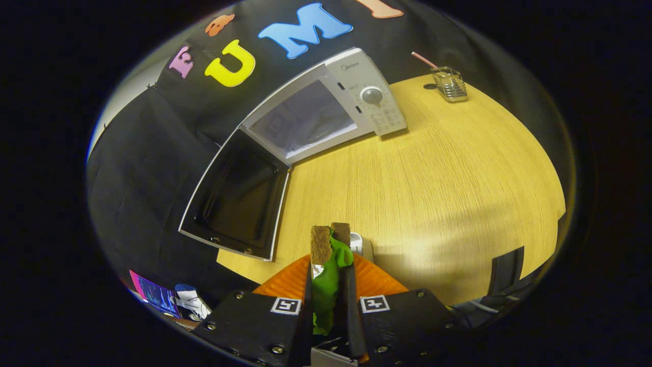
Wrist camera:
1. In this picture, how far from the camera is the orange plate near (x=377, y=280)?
Close to 90 mm.
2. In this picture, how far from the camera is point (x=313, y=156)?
Close to 514 mm.
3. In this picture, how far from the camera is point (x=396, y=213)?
Close to 267 mm.
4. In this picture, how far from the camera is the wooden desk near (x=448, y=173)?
Close to 242 mm.
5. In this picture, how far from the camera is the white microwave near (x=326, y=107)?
Close to 349 mm.
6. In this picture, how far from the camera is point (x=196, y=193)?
Close to 250 mm.
